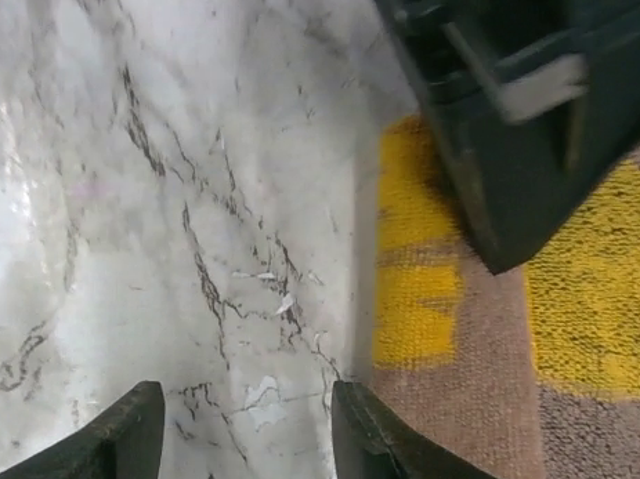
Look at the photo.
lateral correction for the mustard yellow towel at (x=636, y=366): right by 111 millimetres
